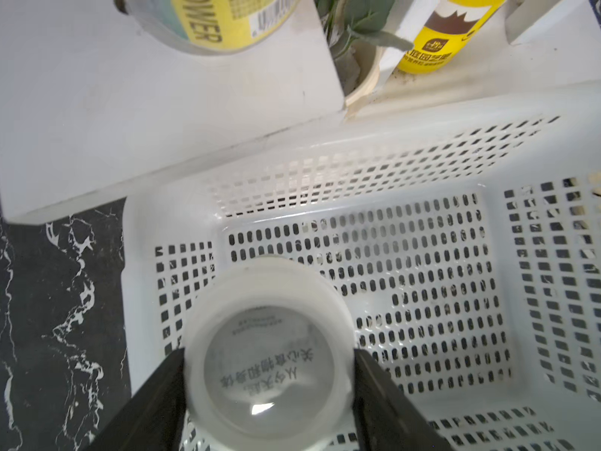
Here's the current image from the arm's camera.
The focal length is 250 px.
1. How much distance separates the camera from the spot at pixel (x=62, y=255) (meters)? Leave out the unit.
0.241
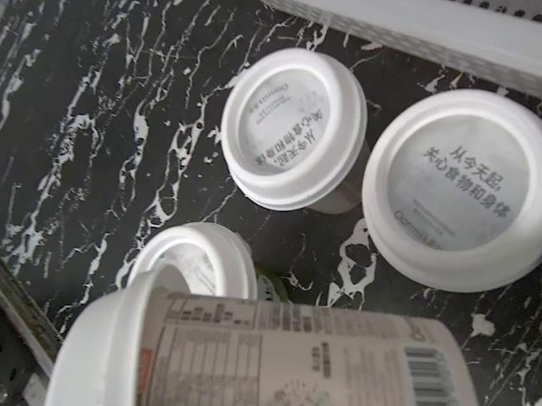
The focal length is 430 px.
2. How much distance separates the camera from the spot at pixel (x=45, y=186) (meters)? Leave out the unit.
0.414
